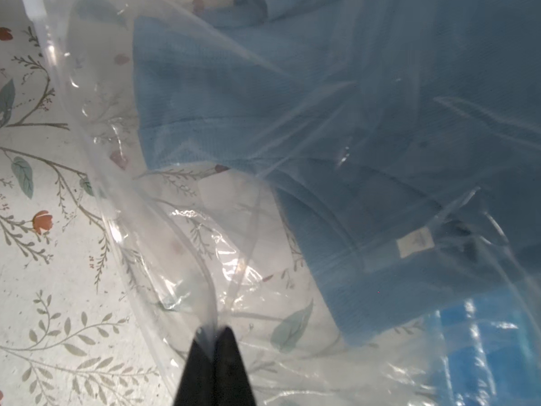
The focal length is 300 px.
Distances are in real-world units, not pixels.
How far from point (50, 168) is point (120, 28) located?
0.282 feet

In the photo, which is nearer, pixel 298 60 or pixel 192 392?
pixel 192 392

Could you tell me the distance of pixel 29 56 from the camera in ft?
0.493

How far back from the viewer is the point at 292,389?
180 millimetres

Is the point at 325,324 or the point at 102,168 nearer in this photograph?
the point at 102,168

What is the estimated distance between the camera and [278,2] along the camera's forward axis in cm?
17.2

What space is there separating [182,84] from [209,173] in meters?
0.050

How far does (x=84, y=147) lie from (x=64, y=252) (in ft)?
0.184

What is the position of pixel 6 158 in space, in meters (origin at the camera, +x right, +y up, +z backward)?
(-0.150, 0.023, -0.149)

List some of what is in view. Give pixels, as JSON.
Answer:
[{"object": "clear plastic vacuum bag", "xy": [173, 234]}, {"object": "crumpled blue ribbed garment", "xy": [361, 93]}]

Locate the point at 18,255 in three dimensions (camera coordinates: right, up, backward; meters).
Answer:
(-0.140, -0.028, -0.152)

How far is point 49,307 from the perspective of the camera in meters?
0.156

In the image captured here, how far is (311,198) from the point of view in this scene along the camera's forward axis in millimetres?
174

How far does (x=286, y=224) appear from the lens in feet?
0.571

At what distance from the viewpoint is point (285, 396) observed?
18.0 cm

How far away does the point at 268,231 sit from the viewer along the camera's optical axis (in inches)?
6.82

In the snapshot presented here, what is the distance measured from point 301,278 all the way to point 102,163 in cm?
12.7
